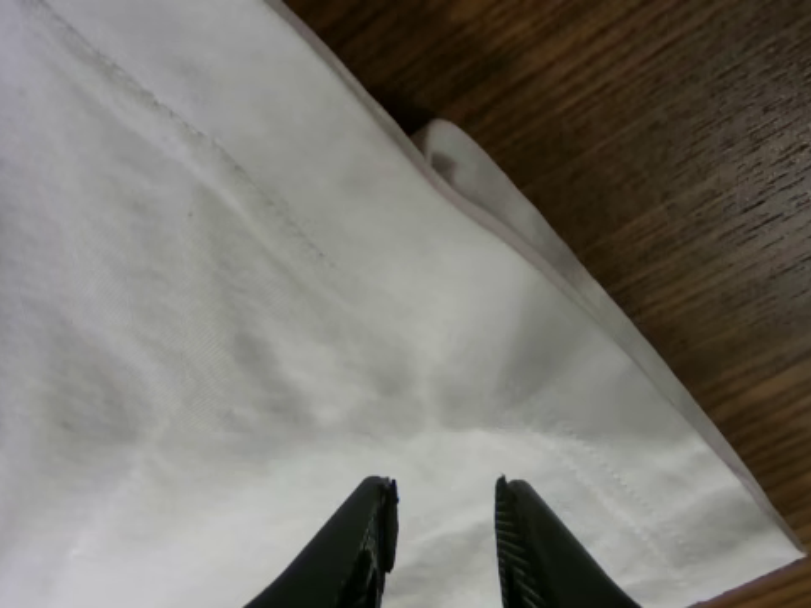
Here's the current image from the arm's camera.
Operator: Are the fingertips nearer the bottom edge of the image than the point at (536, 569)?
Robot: no
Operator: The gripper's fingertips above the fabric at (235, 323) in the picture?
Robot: no
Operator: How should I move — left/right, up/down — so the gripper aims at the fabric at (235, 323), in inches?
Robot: left by 1.6in / up by 0.9in
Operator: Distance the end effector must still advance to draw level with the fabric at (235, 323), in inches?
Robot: roughly 0.9in
